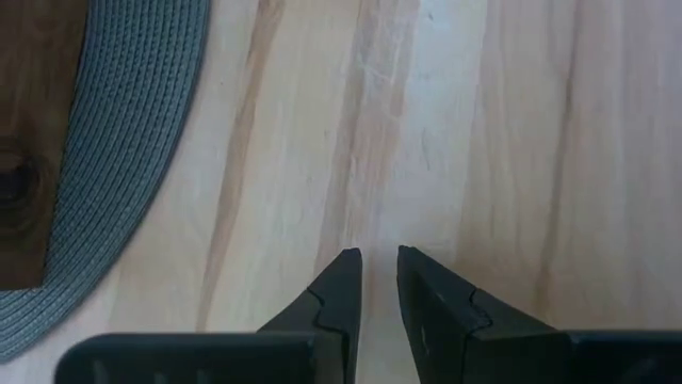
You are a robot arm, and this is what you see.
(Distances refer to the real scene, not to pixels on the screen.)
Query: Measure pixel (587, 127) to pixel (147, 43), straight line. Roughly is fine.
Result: 19cm.
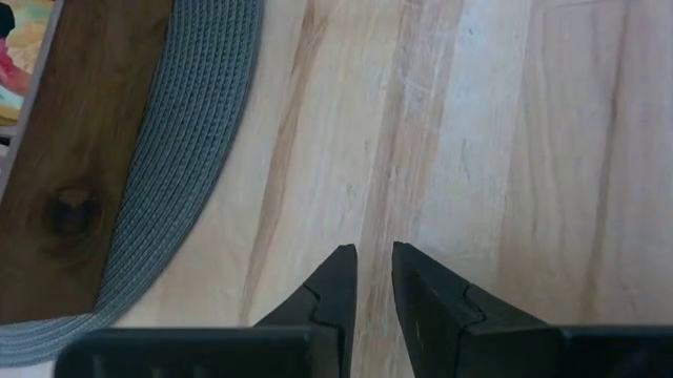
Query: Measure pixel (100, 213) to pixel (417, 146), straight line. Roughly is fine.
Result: 16cm.
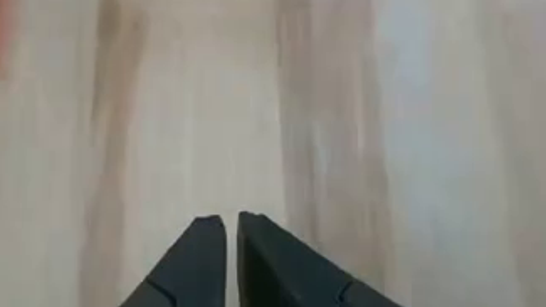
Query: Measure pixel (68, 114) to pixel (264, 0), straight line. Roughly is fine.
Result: 6cm.
